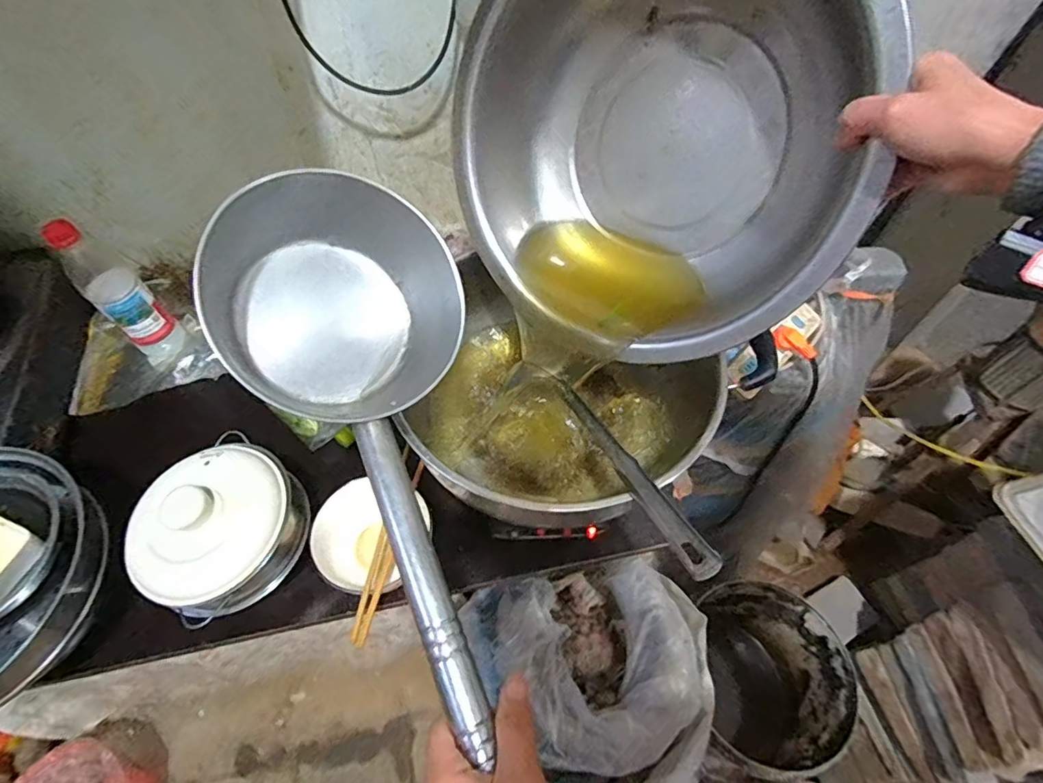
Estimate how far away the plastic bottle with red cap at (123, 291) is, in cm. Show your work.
Opposite edges: (47, 222), (179, 354)
Real size ≈ 25.1 cm
Apparent size = sqrt((179 - 47)^2 + (354 - 222)^2) = 187 px
Focal length ≈ 530 px
Depth = focal length * real size / apparent size = 530 * 25.1 / 187 = 71.1 cm
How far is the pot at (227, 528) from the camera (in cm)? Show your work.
Opposite edges: (279, 460), (143, 597)
Real size ≈ 20.4 cm
Apparent size = sqrt((279 - 143)^2 + (597 - 460)^2) = 193 px
Depth = focal length * real size / apparent size = 530 * 20.4 / 193 = 56.0 cm
